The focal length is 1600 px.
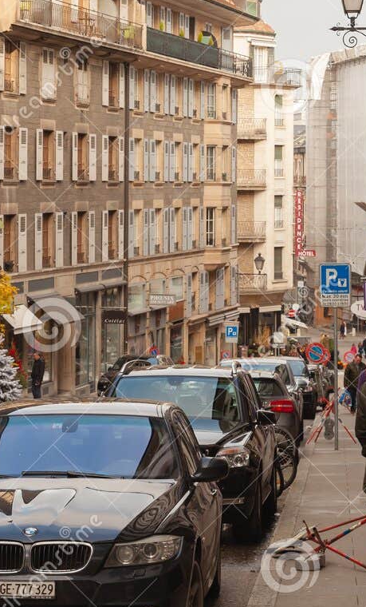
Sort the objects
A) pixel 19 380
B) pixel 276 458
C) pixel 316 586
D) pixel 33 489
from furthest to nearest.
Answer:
pixel 19 380 → pixel 276 458 → pixel 316 586 → pixel 33 489

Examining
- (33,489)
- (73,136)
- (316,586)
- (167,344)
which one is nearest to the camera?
(33,489)

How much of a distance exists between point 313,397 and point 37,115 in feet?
64.1

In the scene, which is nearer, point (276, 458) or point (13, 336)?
point (276, 458)

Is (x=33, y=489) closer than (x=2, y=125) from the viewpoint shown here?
Yes

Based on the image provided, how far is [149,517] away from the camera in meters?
9.32

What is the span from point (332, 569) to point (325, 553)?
371 mm

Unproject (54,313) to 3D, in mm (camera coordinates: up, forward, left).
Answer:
(-346, 56364, 4505)

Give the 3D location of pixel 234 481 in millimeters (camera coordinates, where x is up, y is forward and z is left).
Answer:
(-1658, 15126, -477)

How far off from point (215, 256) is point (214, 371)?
61.7 metres

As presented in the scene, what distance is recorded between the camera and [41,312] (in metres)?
55.3

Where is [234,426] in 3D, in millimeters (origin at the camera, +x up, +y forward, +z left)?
(-1244, 16319, -516)

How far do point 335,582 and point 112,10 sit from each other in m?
52.1

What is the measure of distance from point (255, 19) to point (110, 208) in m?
19.5

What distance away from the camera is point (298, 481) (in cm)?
2217

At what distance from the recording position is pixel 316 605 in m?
11.2

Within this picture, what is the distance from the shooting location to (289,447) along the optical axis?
20.5 m

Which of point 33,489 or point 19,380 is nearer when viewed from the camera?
point 33,489

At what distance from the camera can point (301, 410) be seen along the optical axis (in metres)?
27.6

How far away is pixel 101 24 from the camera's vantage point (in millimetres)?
60566

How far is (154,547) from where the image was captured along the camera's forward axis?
9.11 meters

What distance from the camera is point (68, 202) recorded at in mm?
58641

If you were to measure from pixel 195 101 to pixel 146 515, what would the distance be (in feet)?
219
